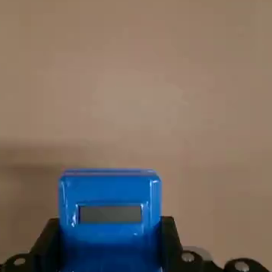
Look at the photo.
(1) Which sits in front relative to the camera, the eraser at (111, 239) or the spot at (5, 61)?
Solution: Of the eraser at (111, 239) and the spot at (5, 61), the lower depth value goes to the eraser at (111, 239).
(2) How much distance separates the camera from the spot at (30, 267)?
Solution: Relative to the camera, the spot at (30, 267) sits at a depth of 10.6 cm.
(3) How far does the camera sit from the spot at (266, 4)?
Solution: The estimated depth of the spot at (266, 4) from the camera is 33.9 cm.
